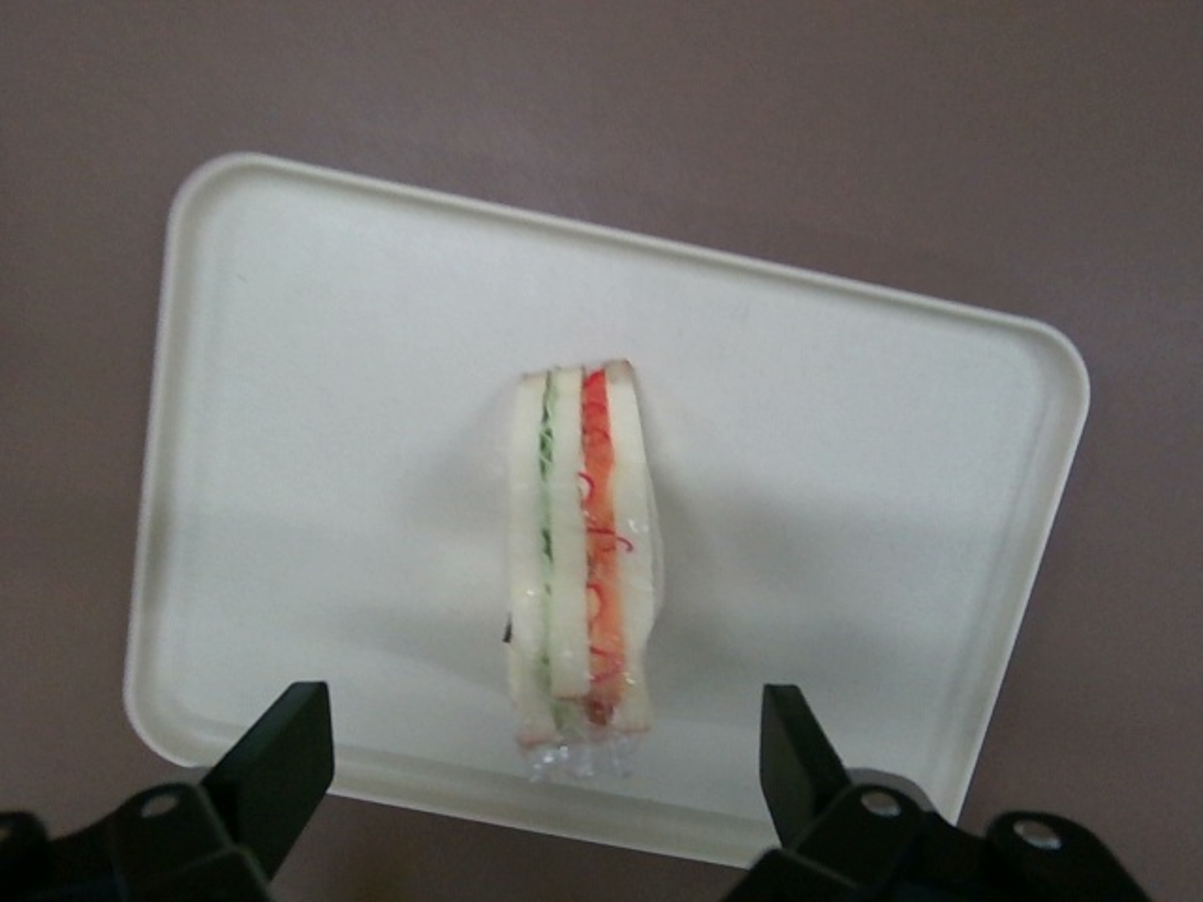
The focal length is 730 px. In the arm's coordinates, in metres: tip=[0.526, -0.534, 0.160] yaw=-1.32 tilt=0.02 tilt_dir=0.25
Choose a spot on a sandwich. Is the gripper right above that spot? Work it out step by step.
Sandwich: at (585, 564)
Where the gripper would land: (570, 574)
Offset right in the picture ≈ 0.005 m
Offset up in the picture ≈ 0.003 m
Picture right, in the arm's axes = (cos(yaw), sin(yaw)) = (cos(-1.32), sin(-1.32)) = (0.248, -0.969)
Picture up, in the arm's axes = (-sin(yaw), cos(yaw)) = (0.969, 0.248)
Move = offset right × picture right + offset up × picture up = 0.005 × (0.248, -0.969) + 0.003 × (0.969, 0.248) = (0.004, -0.004) m
New position = tip + move = (0.526, -0.534) + (0.004, -0.004) = (0.530, -0.538) m
Length of the move = √(0.004² + (-0.004)²) = 0.006 m
Lined up (within 0.02 m)? 0.006 < 0.02, so yes
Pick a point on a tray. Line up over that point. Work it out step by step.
Tray: at (301, 412)
Where the gripper would land: (570, 574)
Offset right in the picture ≈ -0.115 m
Offset up in the picture ≈ 0.053 m
Picture right, in the arm's axes = (cos(yaw), sin(yaw)) = (cos(-1.32), sin(-1.32)) = (0.248, -0.969)
Picture up, in the arm's axes = (-sin(yaw), cos(yaw)) = (0.969, 0.248)
Move = offset right × picture right + offset up × picture up = -0.115 × (0.248, -0.969) + 0.053 × (0.969, 0.248) = (0.023, 0.125) m
New position = tip + move = (0.526, -0.534) + (0.023, 0.125) = (0.549, -0.409) m
Length of the move = √(0.023² + 0.125²) = 0.127 m
Lined up before the move (within 0.02 m)? 0.127 ≥ 0.02, so no
